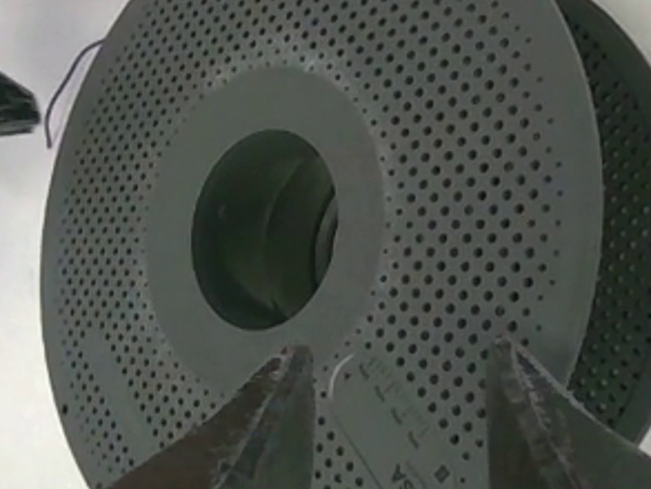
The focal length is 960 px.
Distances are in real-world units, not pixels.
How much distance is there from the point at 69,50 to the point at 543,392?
380 millimetres

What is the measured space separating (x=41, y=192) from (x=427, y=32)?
0.890 feet

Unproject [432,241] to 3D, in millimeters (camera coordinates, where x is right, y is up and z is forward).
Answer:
(25, 1, 220)

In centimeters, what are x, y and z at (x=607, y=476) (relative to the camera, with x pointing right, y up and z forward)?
(2.7, -2.2, 8.8)

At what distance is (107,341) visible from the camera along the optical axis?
0.28 meters

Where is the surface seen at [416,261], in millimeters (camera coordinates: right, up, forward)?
(22, -4, 222)

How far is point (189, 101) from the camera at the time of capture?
283mm

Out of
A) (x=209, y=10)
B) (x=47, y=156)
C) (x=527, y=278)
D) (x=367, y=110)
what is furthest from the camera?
(x=47, y=156)

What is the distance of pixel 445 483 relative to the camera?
20.8cm

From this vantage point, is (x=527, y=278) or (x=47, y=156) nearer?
(x=527, y=278)

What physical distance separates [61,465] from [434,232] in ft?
0.84

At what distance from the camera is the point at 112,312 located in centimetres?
28.3

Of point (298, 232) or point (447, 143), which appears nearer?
point (447, 143)

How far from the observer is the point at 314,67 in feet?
0.83

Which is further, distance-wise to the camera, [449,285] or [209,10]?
[209,10]

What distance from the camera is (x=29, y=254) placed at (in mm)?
449

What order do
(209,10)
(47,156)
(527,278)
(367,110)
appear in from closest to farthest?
(527,278) → (367,110) → (209,10) → (47,156)

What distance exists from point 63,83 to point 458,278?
0.943ft

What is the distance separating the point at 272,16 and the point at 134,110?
5.7cm

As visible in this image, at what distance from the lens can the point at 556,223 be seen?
200 millimetres

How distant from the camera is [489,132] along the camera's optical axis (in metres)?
0.21

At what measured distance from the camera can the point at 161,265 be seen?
27.6 cm

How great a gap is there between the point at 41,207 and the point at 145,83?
17.4cm
